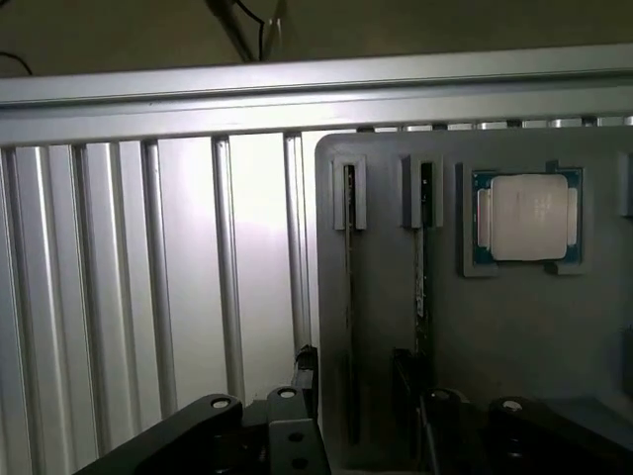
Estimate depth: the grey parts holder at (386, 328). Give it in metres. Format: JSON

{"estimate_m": 0.205}

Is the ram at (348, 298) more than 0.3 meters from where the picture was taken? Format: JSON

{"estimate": false}

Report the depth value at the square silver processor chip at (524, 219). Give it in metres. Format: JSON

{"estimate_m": 0.188}

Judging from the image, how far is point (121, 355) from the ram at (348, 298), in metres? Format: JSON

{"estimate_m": 0.133}

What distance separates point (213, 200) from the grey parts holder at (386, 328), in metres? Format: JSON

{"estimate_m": 0.115}

